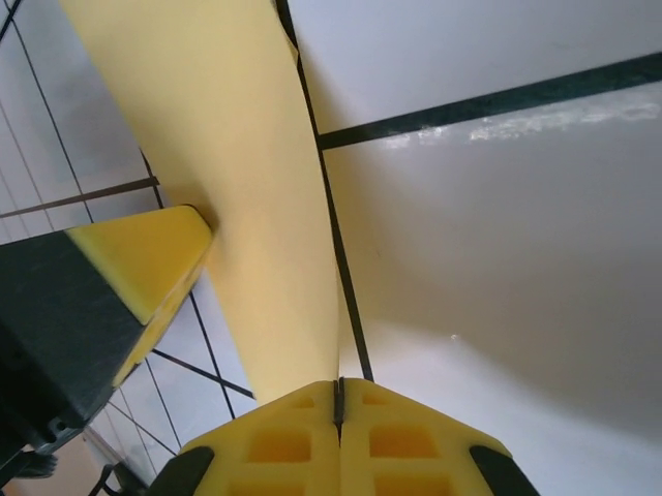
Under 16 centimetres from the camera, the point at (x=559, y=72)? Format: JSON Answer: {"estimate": true}
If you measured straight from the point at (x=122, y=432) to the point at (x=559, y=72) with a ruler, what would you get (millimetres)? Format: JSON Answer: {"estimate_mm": 488}
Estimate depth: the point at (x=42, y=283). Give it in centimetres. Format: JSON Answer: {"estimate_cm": 11.7}
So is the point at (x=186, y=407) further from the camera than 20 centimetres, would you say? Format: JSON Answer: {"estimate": true}
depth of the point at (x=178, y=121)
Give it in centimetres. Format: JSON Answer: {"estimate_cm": 14.4}
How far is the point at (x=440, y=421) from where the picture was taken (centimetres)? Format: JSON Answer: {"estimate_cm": 7.0}
